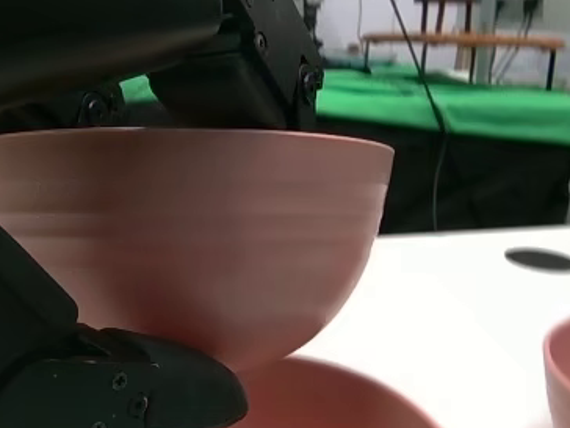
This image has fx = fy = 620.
Question: What distance separates pixel 379,248 from the camera?
Answer: 55.5 cm

Question: checking depth order, pixel 514,380 or pixel 168,209 nearer the camera?
Answer: pixel 168,209

Question: camera to pixel 448,240 longer than camera to pixel 282,406? Answer yes or no.
Answer: yes

